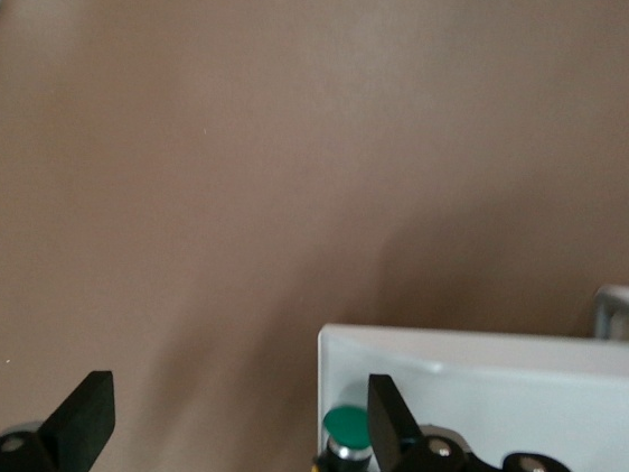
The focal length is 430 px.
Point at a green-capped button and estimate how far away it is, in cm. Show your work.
Pixel: (344, 422)
Edges: (346, 406), (346, 446)
Size in the image = 446 − 406 = 40 px
True size ≈ 2.7 cm
Distance = focal length × true size / size in the image = 430 × 2.7 / 40 = 29.0 cm
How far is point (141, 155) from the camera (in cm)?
39.1
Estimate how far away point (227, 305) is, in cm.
39.3
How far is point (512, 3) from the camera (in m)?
0.31
